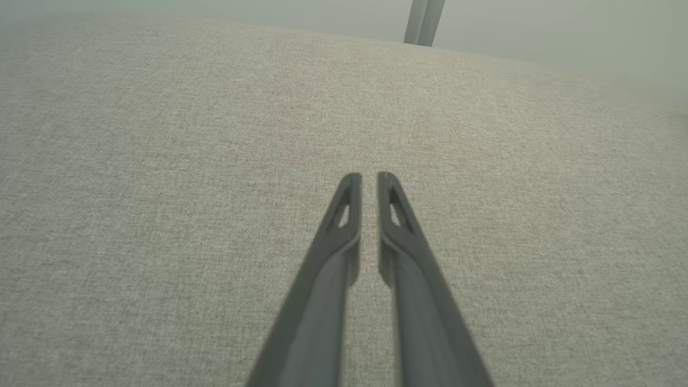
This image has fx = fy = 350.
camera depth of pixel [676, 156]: 28.4cm
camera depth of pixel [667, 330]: 17.4cm
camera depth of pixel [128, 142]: 21.3cm
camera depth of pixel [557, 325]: 16.9cm
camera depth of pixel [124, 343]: 14.5cm
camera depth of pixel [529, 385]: 15.2cm
